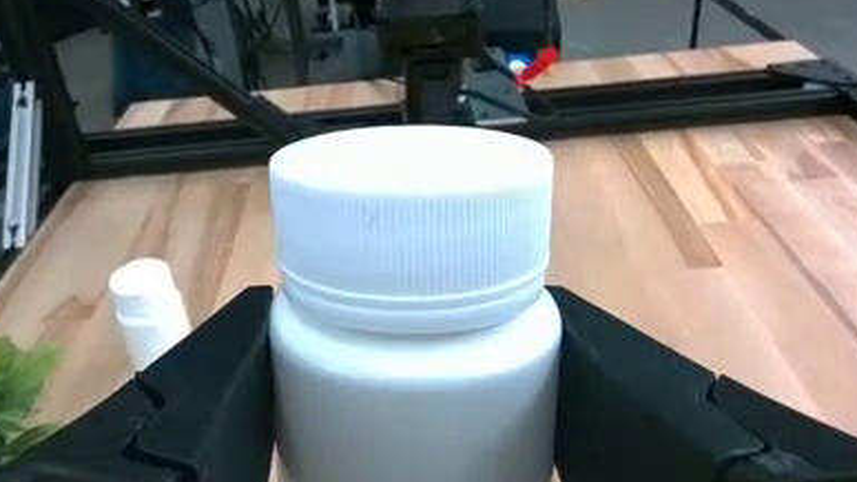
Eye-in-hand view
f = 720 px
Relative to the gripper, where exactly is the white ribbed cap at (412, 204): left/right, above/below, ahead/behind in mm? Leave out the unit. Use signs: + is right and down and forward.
(-4, -30, -27)
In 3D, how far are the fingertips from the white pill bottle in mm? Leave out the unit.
33
